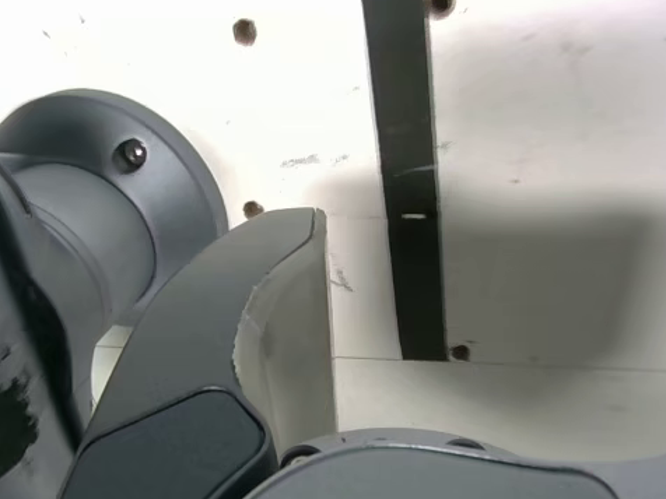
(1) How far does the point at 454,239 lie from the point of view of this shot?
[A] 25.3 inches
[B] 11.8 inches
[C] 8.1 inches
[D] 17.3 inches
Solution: [C]
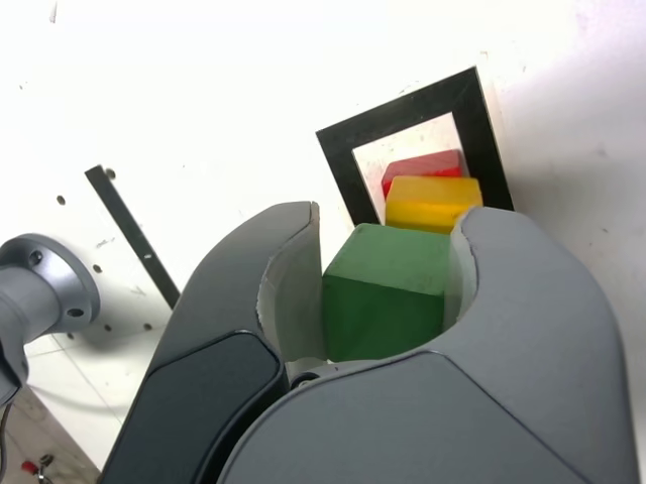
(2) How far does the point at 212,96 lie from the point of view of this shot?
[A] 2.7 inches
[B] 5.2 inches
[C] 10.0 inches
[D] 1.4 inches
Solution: [C]
